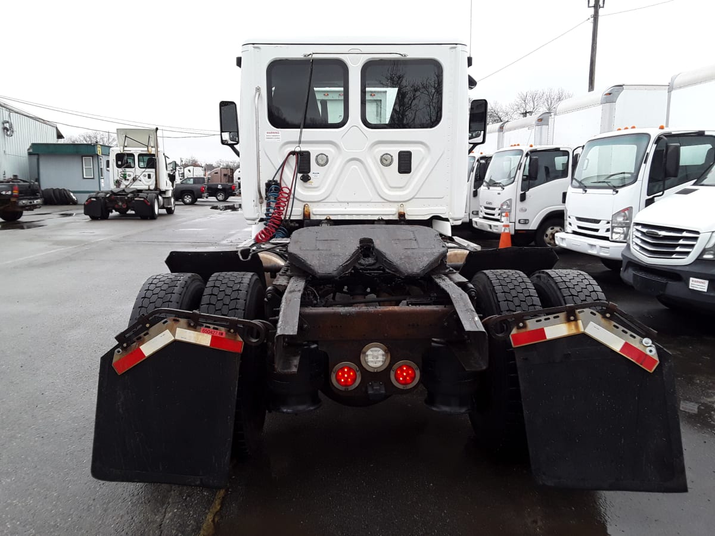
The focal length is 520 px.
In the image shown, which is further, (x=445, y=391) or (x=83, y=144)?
(x=83, y=144)

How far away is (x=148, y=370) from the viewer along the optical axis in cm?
240

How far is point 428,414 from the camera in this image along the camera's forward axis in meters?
3.89

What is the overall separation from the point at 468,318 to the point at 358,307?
2.10 feet

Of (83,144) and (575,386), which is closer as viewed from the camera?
(575,386)

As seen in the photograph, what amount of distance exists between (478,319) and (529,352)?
0.89 ft

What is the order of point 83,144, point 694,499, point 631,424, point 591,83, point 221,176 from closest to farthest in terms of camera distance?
1. point 631,424
2. point 694,499
3. point 591,83
4. point 83,144
5. point 221,176

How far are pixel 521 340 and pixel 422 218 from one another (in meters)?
2.70

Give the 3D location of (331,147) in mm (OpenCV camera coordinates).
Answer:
(-246, -1138, 4902)

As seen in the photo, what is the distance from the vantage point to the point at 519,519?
2678 mm

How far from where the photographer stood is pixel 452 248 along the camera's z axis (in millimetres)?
3910

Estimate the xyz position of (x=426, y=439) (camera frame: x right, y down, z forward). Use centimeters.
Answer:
(47, 116, 348)

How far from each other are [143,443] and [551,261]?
2880 mm

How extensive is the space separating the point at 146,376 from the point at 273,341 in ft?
2.03

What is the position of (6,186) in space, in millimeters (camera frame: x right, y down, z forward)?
(-13039, -3046, 19234)

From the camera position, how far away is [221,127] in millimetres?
5047

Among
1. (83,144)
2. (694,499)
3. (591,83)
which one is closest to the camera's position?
(694,499)

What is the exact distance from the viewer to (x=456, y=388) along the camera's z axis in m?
2.65

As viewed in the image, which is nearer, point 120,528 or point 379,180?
point 120,528

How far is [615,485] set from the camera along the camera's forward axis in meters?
2.35

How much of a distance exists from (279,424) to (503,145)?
13818mm

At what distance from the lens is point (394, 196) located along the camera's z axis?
4957 mm

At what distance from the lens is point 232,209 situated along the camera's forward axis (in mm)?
31500
